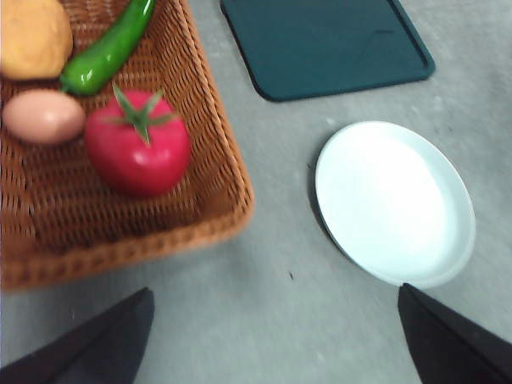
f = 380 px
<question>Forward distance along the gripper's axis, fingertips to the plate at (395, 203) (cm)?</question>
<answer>In the gripper's forward direction, the gap from the tips to the plate at (395, 203) measures 29.4 cm.</answer>
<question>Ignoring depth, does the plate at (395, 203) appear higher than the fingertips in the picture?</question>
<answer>Yes.</answer>
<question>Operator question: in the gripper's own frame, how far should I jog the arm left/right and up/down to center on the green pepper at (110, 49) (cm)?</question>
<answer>In the end effector's frame, pointing the fingers straight at the green pepper at (110, 49) calls for a shift of 15.2 cm to the left and 7.9 cm up.</answer>
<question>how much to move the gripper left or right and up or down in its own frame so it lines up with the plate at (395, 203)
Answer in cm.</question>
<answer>Aligning the claw with the plate at (395, 203) in the gripper's own frame takes 12.9 cm to the right and 7.8 cm down.</answer>
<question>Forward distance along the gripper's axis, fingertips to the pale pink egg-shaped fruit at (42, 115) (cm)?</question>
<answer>In the gripper's forward direction, the gap from the tips to the pale pink egg-shaped fruit at (42, 115) measures 20.0 cm.</answer>
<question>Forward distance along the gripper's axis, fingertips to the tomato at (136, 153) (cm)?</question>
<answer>In the gripper's forward direction, the gap from the tips to the tomato at (136, 153) measures 16.8 cm.</answer>
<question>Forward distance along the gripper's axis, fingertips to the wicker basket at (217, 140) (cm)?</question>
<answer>In the gripper's forward direction, the gap from the tips to the wicker basket at (217, 140) measures 21.9 cm.</answer>
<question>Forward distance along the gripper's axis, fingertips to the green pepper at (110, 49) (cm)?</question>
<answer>In the gripper's forward direction, the gap from the tips to the green pepper at (110, 49) measures 27.2 cm.</answer>
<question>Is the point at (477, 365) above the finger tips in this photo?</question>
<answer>No.</answer>
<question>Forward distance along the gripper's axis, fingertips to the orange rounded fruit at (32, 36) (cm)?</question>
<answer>In the gripper's forward direction, the gap from the tips to the orange rounded fruit at (32, 36) measures 22.9 cm.</answer>
